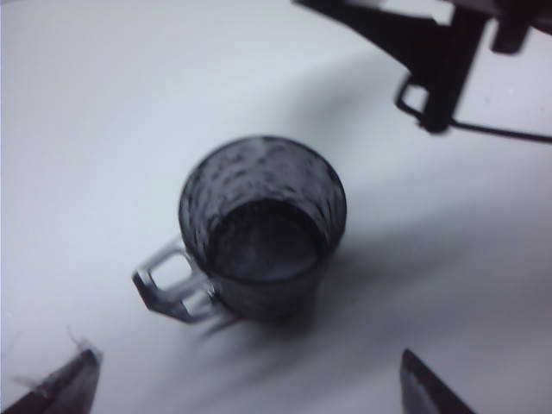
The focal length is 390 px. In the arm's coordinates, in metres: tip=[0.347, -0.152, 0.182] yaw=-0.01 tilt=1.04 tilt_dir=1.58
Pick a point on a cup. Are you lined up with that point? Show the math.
Cup: at (263, 206)
Going straight down, the gripper lands at: (271, 407)
Error right in the picture: about -0.008 m
Error up in the picture: about 0.112 m
Picture right, in the arm's axes = (cos(yaw), sin(yaw)) = (cos(-0.01), sin(-0.01)) = (1.000, -0.010)
Picture up, in the arm's axes = (-sin(yaw), cos(yaw)) = (0.010, 1.000)
Move = error right * picture right + error up * picture up = -0.008 * (1.000, -0.010) + 0.112 * (0.010, 1.000) = (-0.007, 0.112) m
Target = tip + move = (0.347, -0.152) + (-0.007, 0.112) = (0.340, -0.040) m
Distance to move = sqrt((-0.007)^2 + 0.112^2) = 0.112 m
Lined up (within 0.02 m)? 0.112 >= 0.02, so no
